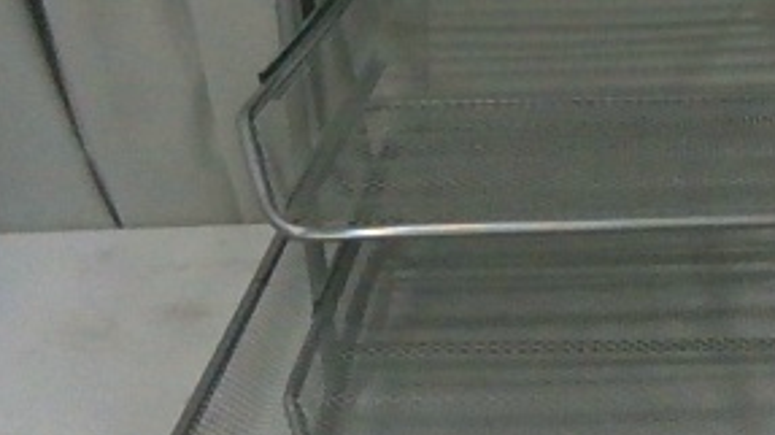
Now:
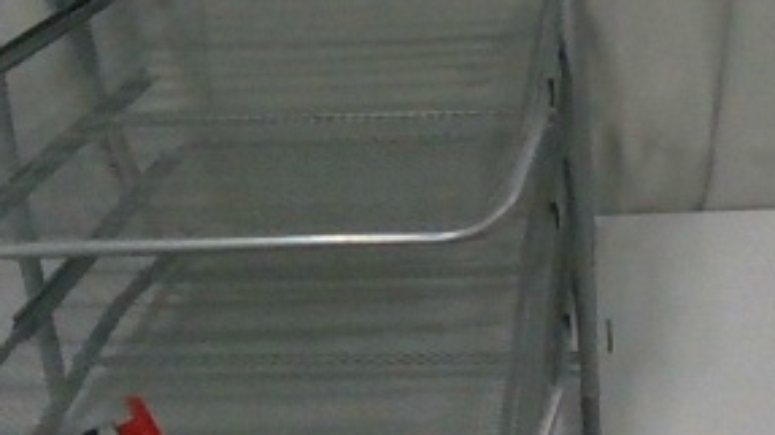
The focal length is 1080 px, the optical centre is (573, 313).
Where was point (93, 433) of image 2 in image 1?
moved
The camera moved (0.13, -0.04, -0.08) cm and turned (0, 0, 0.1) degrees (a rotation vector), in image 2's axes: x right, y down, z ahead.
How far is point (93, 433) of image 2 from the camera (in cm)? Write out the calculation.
Same point in image 1: it moved, so can't triangulate
Estimated depth ≈ 36.2 cm
